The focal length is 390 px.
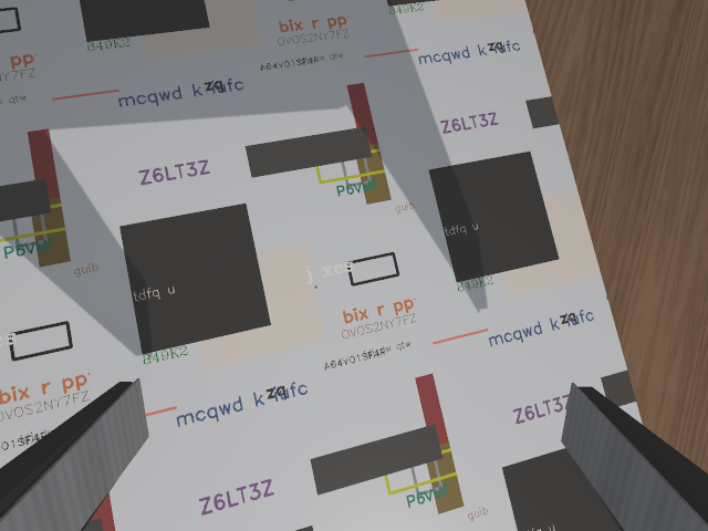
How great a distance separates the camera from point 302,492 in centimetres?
12.0

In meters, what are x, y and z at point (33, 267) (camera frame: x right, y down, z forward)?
(-0.096, 0.001, 0.118)

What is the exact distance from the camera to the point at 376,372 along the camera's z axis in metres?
0.13

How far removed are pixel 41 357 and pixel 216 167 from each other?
0.08 metres

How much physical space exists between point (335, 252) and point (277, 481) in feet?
0.24

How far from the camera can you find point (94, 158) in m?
0.12

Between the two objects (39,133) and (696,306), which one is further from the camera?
(696,306)

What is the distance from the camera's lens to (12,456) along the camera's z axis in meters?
0.11

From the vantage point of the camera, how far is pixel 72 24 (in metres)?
0.13

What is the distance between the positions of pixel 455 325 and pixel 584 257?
2.13 inches

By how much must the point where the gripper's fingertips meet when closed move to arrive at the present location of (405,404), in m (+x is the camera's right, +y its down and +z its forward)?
(0.016, 0.009, 0.028)

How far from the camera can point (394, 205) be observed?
0.13 m

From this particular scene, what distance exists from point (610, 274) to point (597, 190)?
31mm

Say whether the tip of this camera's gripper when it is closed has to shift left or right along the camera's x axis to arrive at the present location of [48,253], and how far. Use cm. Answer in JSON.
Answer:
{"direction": "left", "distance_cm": 9.2}

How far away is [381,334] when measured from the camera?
12.8cm

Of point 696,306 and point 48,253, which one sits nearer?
point 48,253

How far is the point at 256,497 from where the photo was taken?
4.66 inches

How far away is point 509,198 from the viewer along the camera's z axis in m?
0.14

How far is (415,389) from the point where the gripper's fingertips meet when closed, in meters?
0.04

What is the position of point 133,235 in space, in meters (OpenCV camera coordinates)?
(-0.069, -0.009, 0.122)

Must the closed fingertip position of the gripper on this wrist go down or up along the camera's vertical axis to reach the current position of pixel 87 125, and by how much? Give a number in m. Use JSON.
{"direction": "up", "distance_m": 0.080}

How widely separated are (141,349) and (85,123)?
7.3 cm

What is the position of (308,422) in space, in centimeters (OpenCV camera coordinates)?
(-1.4, 4.9, 12.2)

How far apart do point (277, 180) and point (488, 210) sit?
0.07 meters
